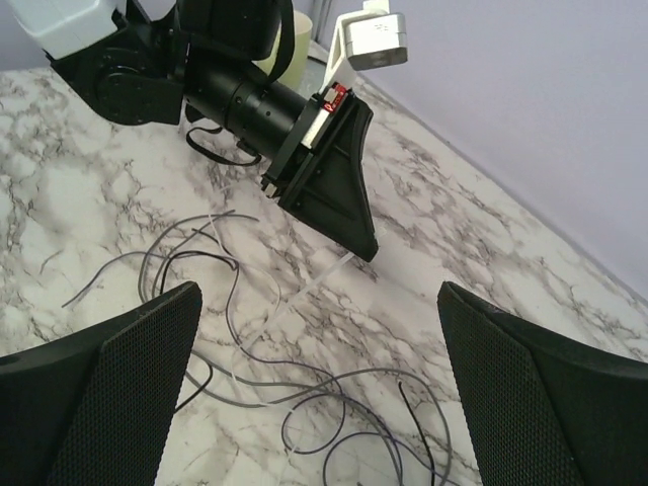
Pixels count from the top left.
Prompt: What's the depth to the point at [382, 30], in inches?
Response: 10.5 inches from the camera.

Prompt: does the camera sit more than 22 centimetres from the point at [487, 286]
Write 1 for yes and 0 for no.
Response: 1

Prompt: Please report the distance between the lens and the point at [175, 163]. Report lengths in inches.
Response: Close to 20.0 inches.

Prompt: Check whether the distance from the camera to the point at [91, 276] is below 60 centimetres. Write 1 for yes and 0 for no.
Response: 1

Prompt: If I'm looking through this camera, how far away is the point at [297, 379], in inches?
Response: The depth is 14.2 inches.

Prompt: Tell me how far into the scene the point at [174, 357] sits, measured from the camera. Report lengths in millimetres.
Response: Approximately 125 millimetres.

